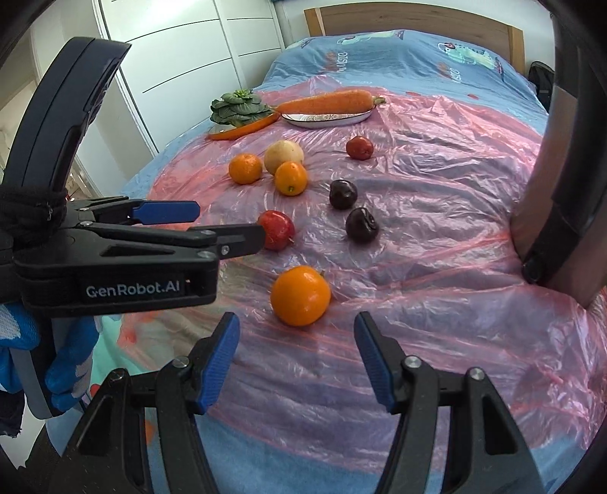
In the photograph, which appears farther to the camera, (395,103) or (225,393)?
(395,103)

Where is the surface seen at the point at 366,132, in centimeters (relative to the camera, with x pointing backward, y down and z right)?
(-30.6, -18.4, 10.5)

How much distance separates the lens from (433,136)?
25.5 cm

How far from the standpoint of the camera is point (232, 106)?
16.39 inches

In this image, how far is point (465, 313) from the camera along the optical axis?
12.3 centimetres

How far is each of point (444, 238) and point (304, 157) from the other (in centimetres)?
21.0

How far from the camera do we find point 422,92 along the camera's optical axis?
45.7cm

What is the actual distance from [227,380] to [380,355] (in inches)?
4.25

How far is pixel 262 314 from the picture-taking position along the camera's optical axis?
16.7 centimetres

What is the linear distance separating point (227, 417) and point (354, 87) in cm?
64.4

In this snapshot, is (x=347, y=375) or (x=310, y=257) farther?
(x=310, y=257)

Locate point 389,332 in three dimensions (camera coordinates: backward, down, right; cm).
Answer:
(-13.5, 4.9, 6.0)

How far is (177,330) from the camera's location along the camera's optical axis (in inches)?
6.85

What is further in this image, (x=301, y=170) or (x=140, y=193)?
(x=140, y=193)

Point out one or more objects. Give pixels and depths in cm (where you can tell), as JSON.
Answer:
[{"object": "dark chair", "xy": [561, 171]}, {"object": "red apple", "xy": [279, 227], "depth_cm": 19.7}]

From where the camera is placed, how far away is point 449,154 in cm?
22.3

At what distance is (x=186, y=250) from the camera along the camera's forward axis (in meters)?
0.083

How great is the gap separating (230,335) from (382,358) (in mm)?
68
